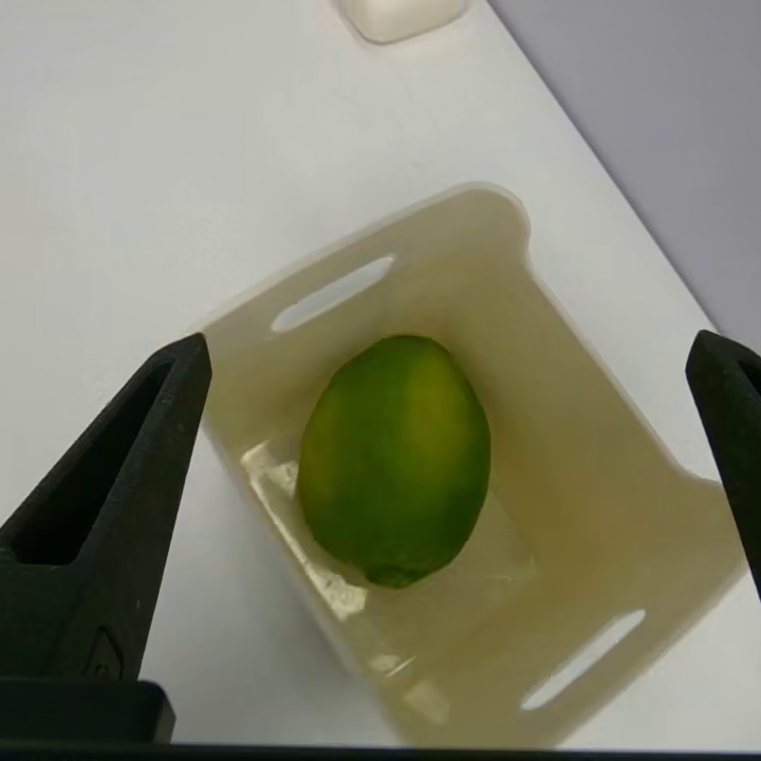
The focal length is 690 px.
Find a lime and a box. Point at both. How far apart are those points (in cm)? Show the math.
Lime: at (393, 471), depth ≈ 23.0 cm
Box: at (496, 651), depth ≈ 27.9 cm
Difference across the image ≈ 9.0 cm
Depth difference = 27.9 − 23.0 = 4.9 cm
Distance = √(difference across the image² + depth difference²) = √(9.0² + 4.9²) = 10.2 cm
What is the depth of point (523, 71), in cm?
36.8
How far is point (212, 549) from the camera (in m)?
0.269
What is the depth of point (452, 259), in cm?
32.1
